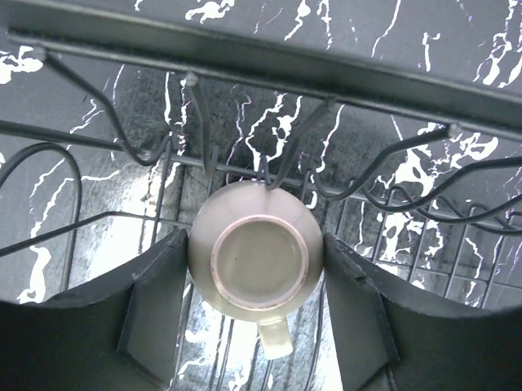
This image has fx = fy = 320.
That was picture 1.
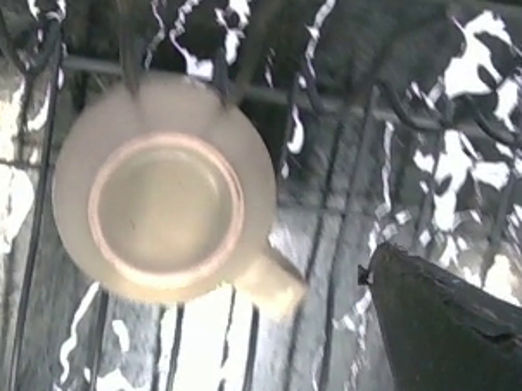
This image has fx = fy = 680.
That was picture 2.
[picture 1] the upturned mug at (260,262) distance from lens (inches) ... 4.8
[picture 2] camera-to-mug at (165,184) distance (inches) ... 6.7
